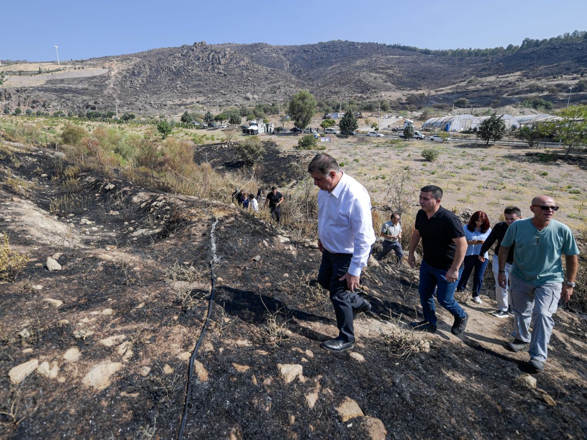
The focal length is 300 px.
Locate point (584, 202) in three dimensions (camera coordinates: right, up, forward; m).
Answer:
(14.05, 0.87, 14.02)

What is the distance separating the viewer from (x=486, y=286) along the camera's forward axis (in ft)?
17.3

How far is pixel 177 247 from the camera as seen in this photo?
14.2 ft

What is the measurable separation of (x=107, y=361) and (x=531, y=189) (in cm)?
1985

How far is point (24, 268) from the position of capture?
3059 millimetres

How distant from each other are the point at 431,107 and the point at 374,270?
7620 cm

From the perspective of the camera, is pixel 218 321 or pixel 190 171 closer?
pixel 218 321

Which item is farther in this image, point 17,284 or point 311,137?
point 311,137

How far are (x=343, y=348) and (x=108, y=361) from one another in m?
1.73

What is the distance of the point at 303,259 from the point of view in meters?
4.40

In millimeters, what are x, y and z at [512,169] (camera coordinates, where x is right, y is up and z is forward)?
(15102, 3486, 20144)

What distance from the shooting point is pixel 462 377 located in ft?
7.85

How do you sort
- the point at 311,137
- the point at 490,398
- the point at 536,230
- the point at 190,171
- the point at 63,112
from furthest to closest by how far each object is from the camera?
the point at 63,112, the point at 311,137, the point at 190,171, the point at 536,230, the point at 490,398

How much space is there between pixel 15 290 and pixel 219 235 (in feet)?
7.68

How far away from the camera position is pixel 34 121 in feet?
119

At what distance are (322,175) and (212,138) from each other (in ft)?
101

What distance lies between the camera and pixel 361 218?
86.8 inches

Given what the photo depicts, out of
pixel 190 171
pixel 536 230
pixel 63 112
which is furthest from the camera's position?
pixel 63 112

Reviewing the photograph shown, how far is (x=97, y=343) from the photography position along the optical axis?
7.33ft

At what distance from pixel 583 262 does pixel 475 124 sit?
152 ft

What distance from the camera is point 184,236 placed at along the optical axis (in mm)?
4722

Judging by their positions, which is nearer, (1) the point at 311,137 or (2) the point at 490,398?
(2) the point at 490,398

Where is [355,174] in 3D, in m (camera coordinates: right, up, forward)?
(3.75, 2.73, 17.96)
